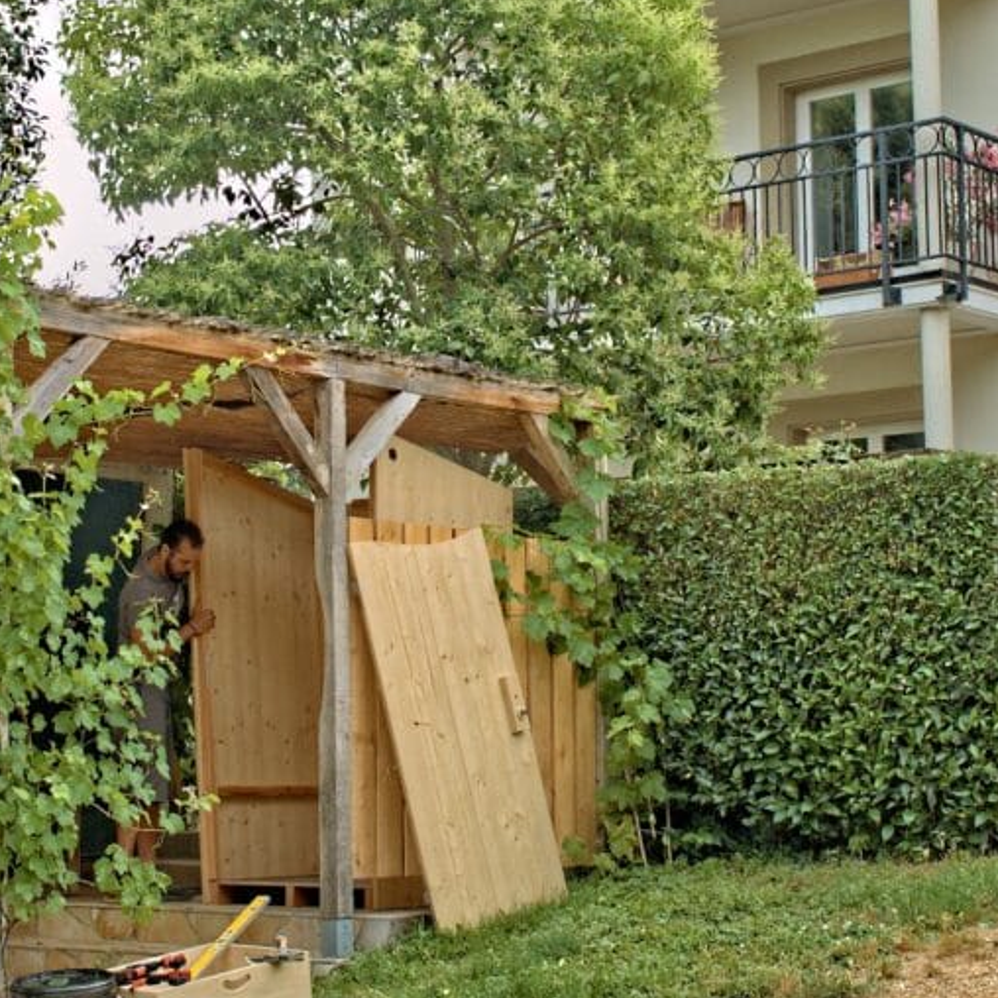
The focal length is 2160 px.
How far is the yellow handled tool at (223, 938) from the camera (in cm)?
750.8
